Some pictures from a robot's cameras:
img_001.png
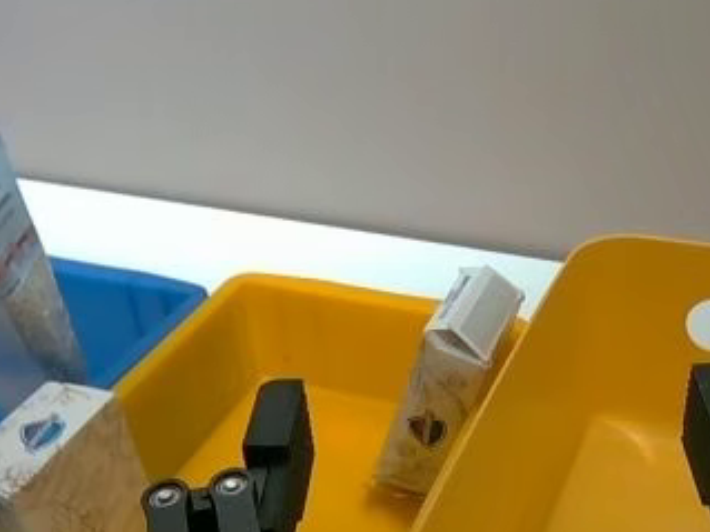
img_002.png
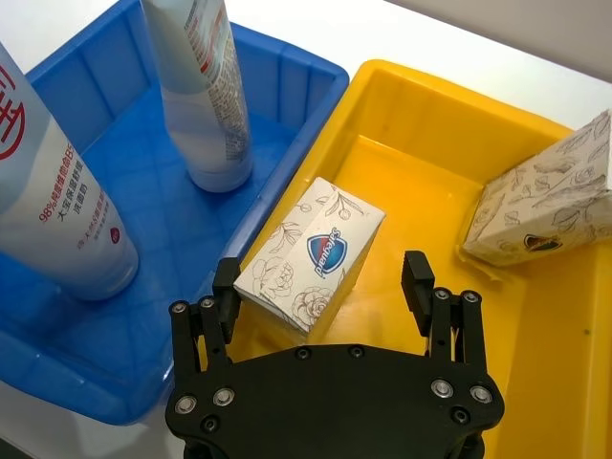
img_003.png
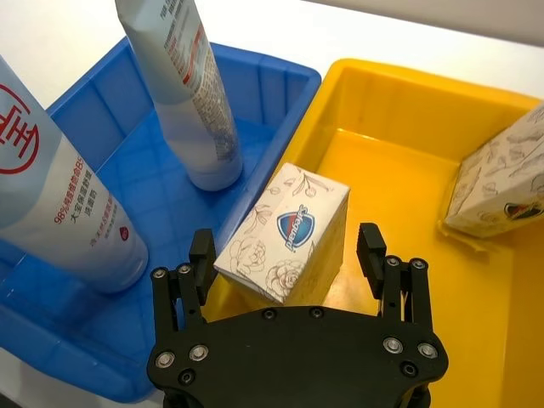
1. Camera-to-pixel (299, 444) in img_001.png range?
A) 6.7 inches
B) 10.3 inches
A
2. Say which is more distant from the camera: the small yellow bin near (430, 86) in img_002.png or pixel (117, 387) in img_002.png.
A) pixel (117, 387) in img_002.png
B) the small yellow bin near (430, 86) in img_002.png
B
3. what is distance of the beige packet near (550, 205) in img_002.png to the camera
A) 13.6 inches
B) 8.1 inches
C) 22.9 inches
B
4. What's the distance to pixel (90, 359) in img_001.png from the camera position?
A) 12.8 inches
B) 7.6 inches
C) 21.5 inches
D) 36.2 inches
C
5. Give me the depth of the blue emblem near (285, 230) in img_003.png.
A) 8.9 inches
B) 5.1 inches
B
